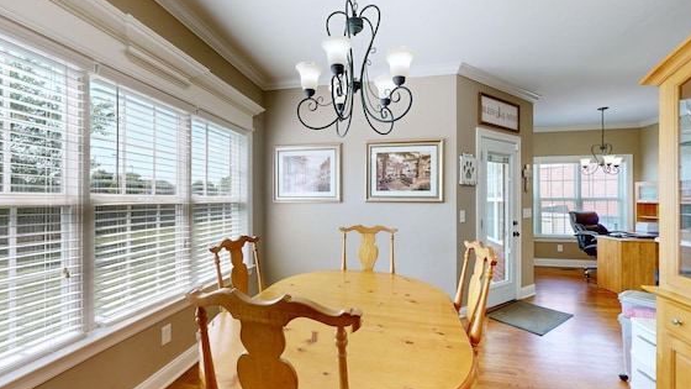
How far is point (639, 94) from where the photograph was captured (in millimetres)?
4351

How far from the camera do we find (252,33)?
263 centimetres

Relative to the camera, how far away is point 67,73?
152cm

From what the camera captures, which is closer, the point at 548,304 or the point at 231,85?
the point at 231,85

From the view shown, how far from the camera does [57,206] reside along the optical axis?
4.88 ft

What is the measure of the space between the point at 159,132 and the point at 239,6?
1060mm

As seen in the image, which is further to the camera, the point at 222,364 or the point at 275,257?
the point at 275,257

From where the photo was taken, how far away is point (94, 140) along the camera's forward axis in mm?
1677

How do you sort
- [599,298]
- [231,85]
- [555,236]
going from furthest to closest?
[555,236], [599,298], [231,85]

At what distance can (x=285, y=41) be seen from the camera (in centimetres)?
275

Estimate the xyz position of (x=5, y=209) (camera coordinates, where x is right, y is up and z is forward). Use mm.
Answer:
(-1444, -63, 1279)

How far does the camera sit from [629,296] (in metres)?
2.29

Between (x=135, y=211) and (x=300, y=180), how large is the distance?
6.10ft

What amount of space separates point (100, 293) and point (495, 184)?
154 inches

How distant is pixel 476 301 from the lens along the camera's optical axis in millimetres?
1548

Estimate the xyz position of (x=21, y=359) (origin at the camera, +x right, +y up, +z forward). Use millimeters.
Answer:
(-1392, -710, 1288)

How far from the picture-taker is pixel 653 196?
5503 mm

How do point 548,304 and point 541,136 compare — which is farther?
point 541,136

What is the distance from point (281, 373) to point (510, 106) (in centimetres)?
419

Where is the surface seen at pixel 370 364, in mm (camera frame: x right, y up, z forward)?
(82, -570, 1059)

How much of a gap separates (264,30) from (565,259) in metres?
6.42

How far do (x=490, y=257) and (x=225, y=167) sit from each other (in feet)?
7.89

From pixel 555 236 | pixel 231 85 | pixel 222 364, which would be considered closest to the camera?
pixel 222 364
